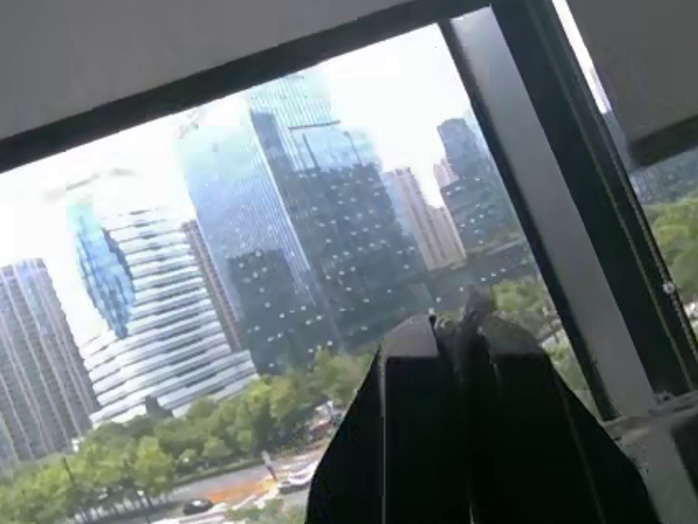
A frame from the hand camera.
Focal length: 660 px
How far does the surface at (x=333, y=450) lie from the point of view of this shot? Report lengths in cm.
7.3
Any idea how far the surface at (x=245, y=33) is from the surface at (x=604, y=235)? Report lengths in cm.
48.6
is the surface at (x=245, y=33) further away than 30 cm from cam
yep
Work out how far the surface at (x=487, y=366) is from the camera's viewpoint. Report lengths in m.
0.078
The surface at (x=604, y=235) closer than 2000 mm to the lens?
yep
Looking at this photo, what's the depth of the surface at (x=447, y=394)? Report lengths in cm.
7.6
